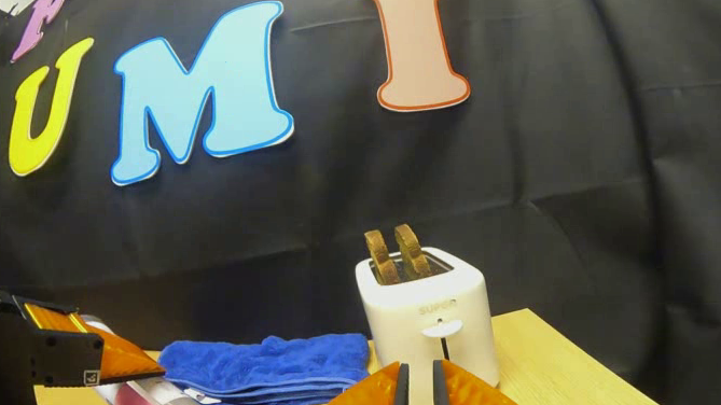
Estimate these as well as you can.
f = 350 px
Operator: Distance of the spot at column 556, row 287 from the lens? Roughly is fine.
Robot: roughly 20 inches
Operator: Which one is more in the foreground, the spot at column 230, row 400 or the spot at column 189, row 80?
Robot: the spot at column 230, row 400
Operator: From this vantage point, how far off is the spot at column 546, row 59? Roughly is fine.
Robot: roughly 20 inches
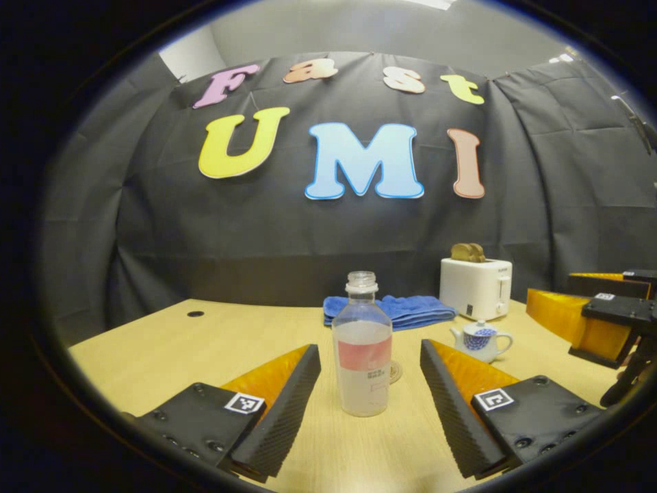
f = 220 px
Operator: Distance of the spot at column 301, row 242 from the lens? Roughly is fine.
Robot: roughly 27 inches
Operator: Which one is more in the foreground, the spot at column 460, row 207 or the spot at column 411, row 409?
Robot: the spot at column 411, row 409
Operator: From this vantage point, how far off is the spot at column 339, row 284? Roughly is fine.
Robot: roughly 26 inches
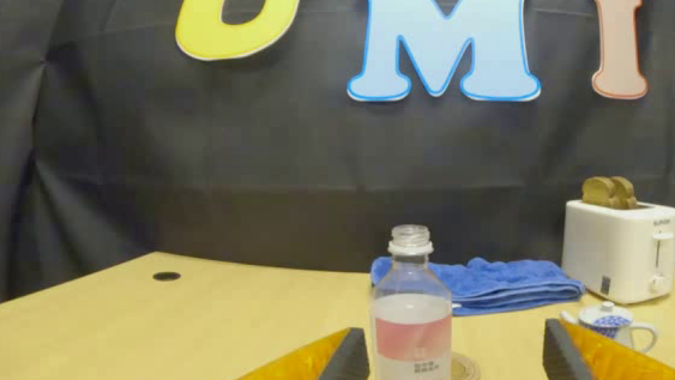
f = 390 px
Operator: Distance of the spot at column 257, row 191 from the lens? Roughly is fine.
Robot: roughly 31 inches
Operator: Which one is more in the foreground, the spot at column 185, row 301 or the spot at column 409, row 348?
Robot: the spot at column 409, row 348
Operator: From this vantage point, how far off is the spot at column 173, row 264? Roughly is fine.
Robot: roughly 31 inches
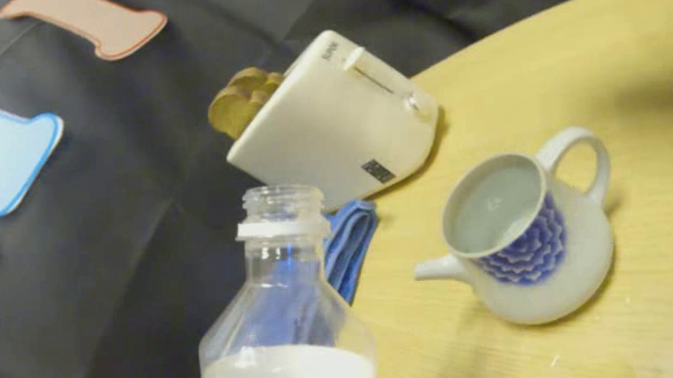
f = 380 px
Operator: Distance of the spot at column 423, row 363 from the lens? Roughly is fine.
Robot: roughly 9 inches
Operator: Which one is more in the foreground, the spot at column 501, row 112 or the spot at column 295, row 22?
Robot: the spot at column 501, row 112
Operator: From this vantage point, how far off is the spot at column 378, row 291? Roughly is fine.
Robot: roughly 13 inches
